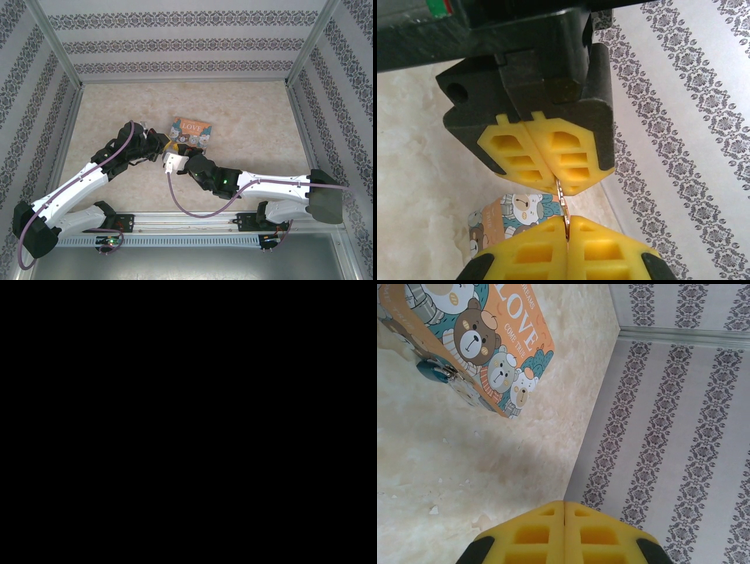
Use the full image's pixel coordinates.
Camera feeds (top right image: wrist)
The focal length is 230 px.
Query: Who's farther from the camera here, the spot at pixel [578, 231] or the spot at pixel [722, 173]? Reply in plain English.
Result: Checking the spot at pixel [578, 231] against the spot at pixel [722, 173], the farther from the camera turns out to be the spot at pixel [722, 173].
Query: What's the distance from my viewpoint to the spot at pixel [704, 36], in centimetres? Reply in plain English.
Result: From where the picture was taken, the spot at pixel [704, 36] is about 54.2 cm away.
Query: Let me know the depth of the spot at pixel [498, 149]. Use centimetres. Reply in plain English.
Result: The camera depth at the spot at pixel [498, 149] is 7.9 cm.
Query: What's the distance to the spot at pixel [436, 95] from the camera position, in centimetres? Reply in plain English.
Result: The estimated depth of the spot at pixel [436, 95] from the camera is 35.1 cm.
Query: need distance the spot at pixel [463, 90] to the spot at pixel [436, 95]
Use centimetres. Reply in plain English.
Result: The distance from the spot at pixel [463, 90] to the spot at pixel [436, 95] is 33.8 cm.
